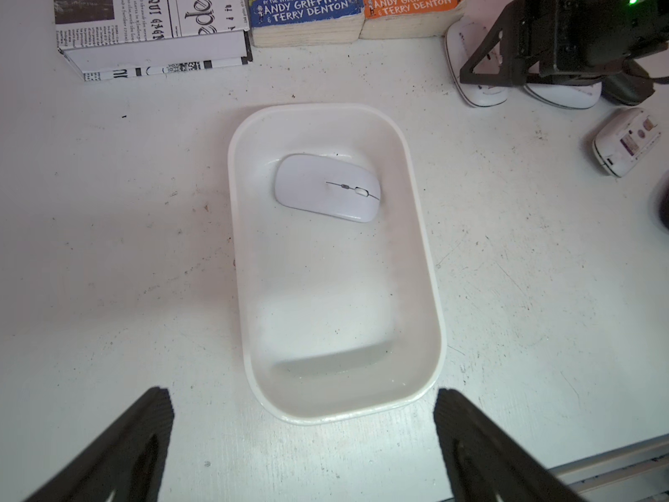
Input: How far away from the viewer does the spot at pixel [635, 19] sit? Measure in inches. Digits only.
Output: 9.2
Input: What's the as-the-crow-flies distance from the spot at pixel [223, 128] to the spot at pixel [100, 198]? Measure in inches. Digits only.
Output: 5.5
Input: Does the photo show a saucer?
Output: Nope
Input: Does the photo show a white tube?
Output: Nope
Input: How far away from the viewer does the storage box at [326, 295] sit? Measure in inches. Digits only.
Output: 11.2
